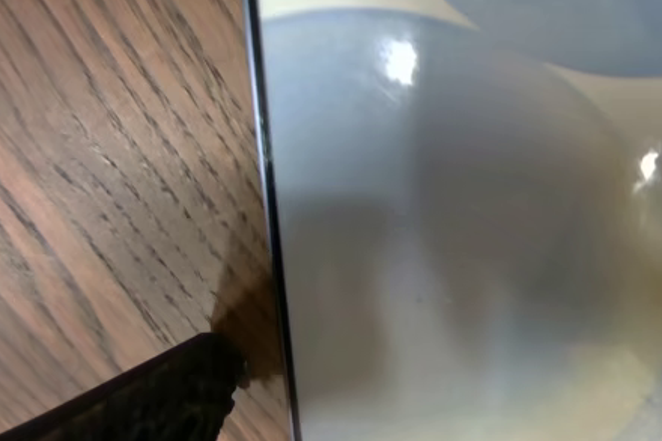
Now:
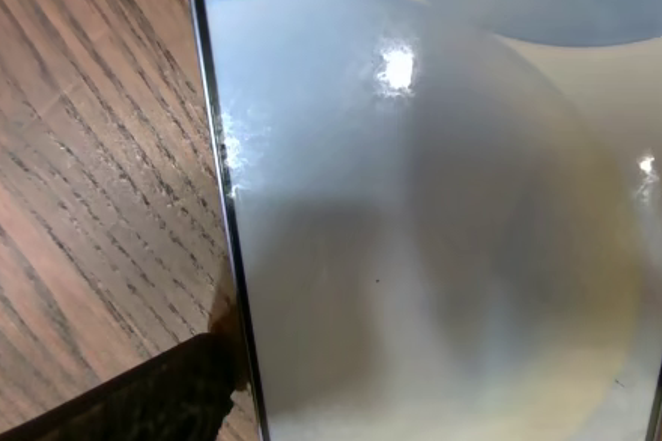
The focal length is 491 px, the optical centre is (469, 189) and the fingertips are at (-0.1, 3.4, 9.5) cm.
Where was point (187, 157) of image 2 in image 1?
[229, 172]
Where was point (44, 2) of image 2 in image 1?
[96, 19]
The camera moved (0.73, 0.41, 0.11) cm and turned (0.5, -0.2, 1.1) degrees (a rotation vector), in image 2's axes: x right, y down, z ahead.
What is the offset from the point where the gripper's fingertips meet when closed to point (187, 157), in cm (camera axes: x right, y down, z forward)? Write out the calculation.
In image 1: (229, 172)
Lens distortion: small
Without the rotation = (229, 172) rotated by (-0.5, 0.2, -1.1) degrees = (231, 181)
Disparity in x = 231 − 187 = 44 px
Pixels from centre = 231 − 469 = -238 px
Depth = (focal length × move right − pixels from centre × move ahead) / disparity = (491 × 0.73 − (-238) × 0.11) / 44 = (358.43 − (-26.18)) / 44 = 384.61 / 44 = 8.7 cm
Right of the camera = (x − centre x) × depth / focal length = (187 − 469) × 8.7 / 491 = -5.0 cm
Down from the camera = (y − centre y) × depth / focal length = (157 − 189) × 8.7 / 491 = -0.6 cm
From the fingertips = (right, down, depth) − fingertips = (-5.0, -0.6, 8.7) − (-0.1, 3.4, 9.5) = (-4.9, -4.0, -0.8) cm
If I closed now, would that point be between the fingertips? no
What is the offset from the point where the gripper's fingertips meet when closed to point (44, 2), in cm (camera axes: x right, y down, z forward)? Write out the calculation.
In image 1: (96, 19)
Lens distortion: small
Without the rotation = (96, 19) rotated by (-0.5, 0.2, -1.1) degrees = (97, 31)
Disparity in x = 97 − 44 = 53 px
Pixels from centre = 97 − 469 = -372 px
Depth = (focal length × move right − pixels from centre × move ahead) / disparity = (491 × 0.73 − (-372) × 0.11) / 53 = (358.43 − (-40.92)) / 53 = 399.35 / 53 = 7.5 cm
Right of the camera = (x − centre x) × depth / focal length = (44 − 469) × 7.5 / 491 = -6.5 cm
Down from the camera = (y − centre y) × depth / focal length = (2 − 189) × 7.5 / 491 = -2.9 cm
From the fingertips = (right, down, depth) − fingertips = (-6.5, -2.9, 7.5) − (-0.1, 3.4, 9.5) = (-6.4, -6.3, -2.0) cm
If I closed now, would that point be between the fingertips? no
